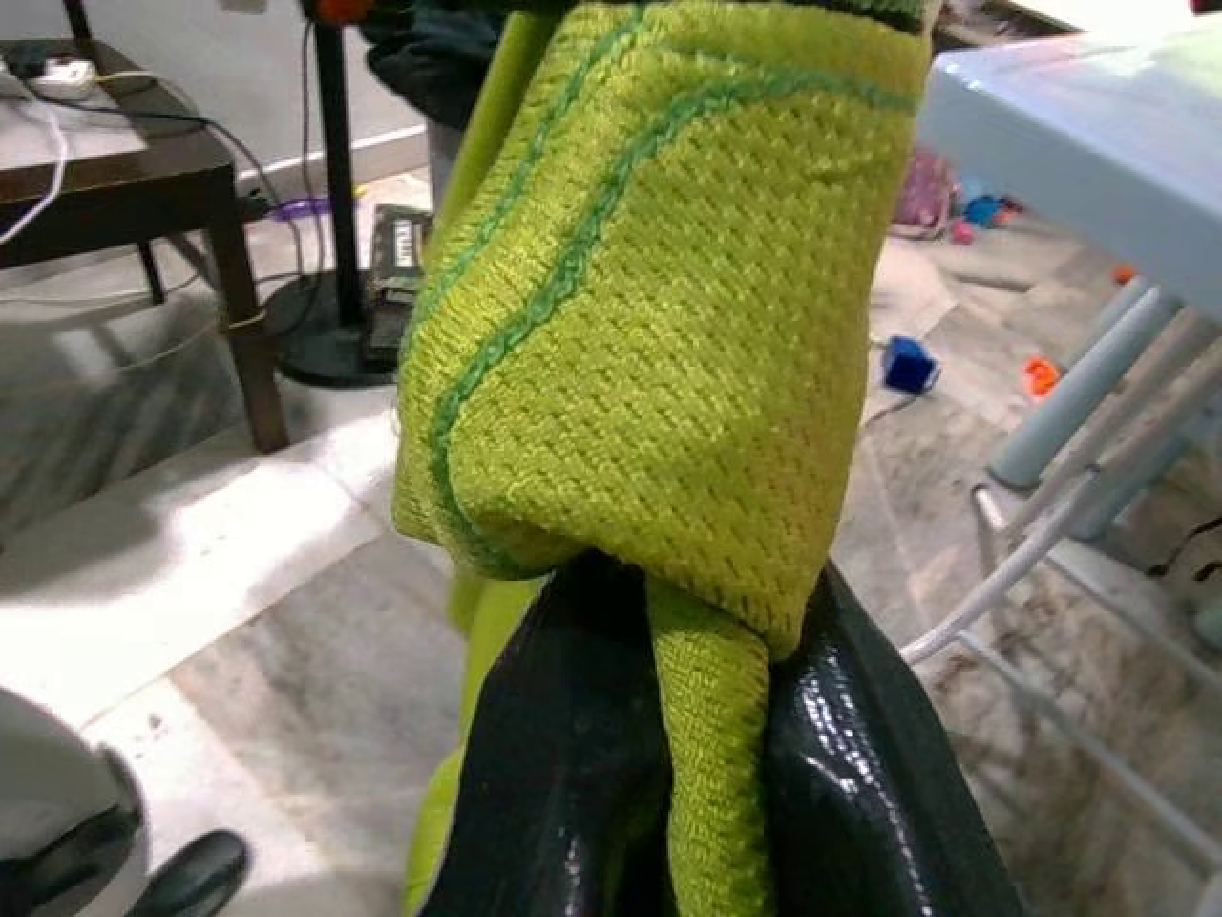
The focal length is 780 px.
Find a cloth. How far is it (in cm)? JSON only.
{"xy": [634, 371], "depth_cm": 5.8}
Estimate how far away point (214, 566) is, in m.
0.989
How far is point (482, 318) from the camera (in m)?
0.065
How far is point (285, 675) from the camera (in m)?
0.913
